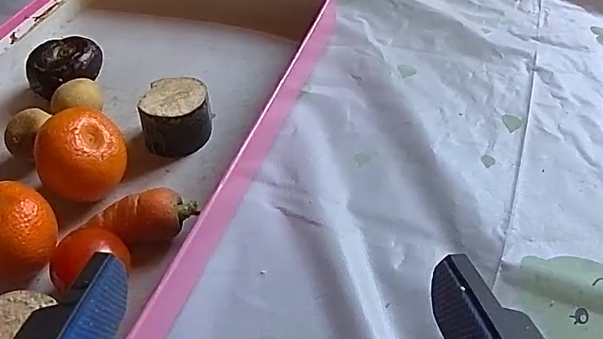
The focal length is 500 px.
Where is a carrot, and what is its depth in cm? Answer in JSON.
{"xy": [140, 214], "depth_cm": 17.8}
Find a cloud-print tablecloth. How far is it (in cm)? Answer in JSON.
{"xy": [565, 142], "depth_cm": 22.2}
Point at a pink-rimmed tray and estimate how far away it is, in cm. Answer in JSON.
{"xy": [273, 118], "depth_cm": 22.1}
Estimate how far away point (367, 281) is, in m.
0.175
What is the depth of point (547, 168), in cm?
21.0
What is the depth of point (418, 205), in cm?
20.1
